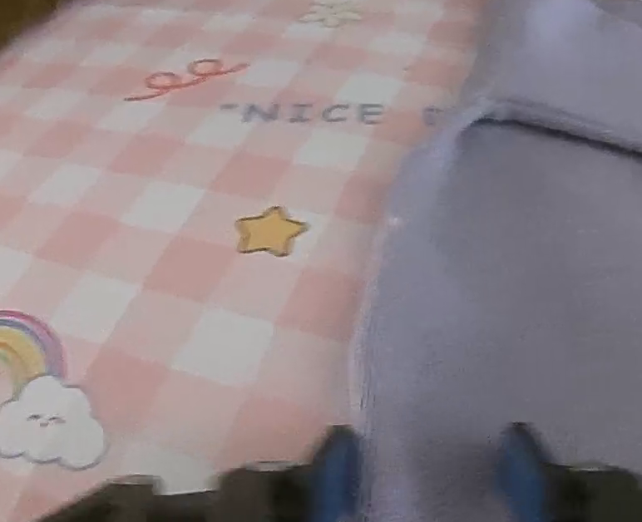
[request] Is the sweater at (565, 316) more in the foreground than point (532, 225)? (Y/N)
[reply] Y
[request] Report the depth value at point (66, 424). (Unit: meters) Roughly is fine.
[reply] 0.18 m
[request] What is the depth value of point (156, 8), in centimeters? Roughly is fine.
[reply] 37 cm
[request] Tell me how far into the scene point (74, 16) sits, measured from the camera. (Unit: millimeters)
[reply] 373 mm
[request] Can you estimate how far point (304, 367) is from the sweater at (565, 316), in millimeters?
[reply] 81 mm
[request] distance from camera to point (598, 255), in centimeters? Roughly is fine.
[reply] 20 cm
